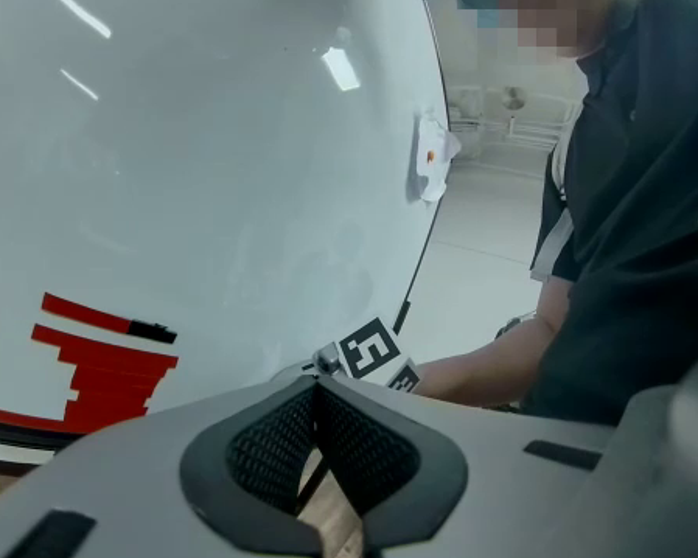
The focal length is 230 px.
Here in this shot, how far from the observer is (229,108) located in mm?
132

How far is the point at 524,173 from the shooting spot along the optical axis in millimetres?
2159

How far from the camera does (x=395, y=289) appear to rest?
0.61 meters

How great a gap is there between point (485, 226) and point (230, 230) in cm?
256.0

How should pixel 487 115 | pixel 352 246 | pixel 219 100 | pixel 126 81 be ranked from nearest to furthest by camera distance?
pixel 126 81 → pixel 219 100 → pixel 352 246 → pixel 487 115

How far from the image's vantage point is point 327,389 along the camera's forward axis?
0.324 ft

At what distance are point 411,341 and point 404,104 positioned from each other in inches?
78.72

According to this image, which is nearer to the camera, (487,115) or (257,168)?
(257,168)

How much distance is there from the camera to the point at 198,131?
120 millimetres

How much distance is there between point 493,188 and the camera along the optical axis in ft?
7.49

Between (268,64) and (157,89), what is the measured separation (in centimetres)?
9.8

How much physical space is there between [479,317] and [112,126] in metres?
2.31

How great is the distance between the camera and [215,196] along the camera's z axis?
0.491 ft

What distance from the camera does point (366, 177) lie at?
0.33 m

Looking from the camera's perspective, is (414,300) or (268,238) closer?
(268,238)

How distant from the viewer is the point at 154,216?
116 mm

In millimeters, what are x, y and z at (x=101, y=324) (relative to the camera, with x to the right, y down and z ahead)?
(-155, 34, 101)

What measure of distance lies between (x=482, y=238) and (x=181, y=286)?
8.290 ft

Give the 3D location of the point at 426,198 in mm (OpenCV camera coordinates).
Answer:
(214, -214, 606)

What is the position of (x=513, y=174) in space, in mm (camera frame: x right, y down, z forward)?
(1853, -1094, 2229)

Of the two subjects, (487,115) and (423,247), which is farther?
(487,115)

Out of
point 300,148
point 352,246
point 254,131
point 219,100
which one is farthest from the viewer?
point 352,246

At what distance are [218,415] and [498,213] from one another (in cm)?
273.9
